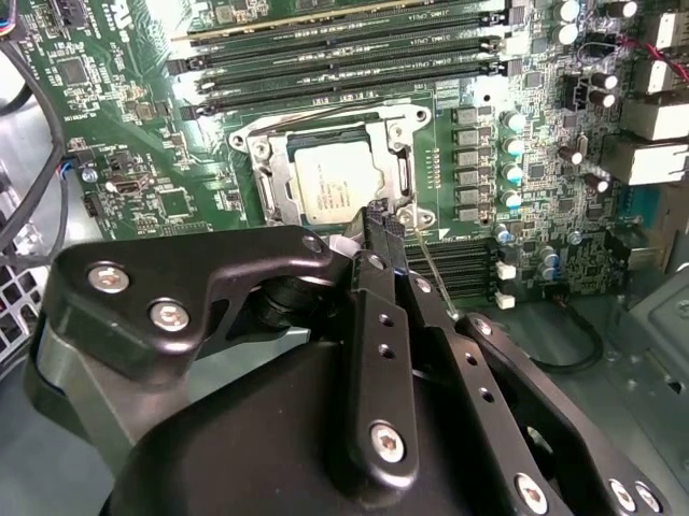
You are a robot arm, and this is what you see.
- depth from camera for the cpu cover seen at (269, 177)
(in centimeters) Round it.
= 22
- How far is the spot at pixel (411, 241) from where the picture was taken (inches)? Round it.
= 10
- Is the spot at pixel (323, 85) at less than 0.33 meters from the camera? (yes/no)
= yes
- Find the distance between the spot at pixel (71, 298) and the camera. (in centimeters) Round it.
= 7
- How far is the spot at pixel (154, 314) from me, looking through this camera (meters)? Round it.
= 0.07
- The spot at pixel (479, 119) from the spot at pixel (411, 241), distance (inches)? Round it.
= 3
